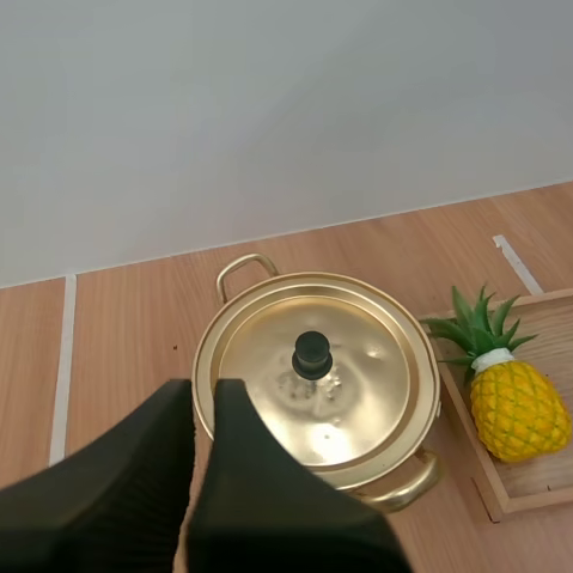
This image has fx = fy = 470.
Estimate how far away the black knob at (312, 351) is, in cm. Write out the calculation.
Real size ≈ 3.5 cm
Edge pixels: (312, 330), (312, 381)
Size in pixels = 381 - 330 = 51 px
Depth = focal length · real size / size in pixels = 470 · 3.5 / 51 = 32.3 cm
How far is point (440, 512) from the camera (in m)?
0.33
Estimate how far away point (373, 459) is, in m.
0.28
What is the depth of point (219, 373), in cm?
33.6
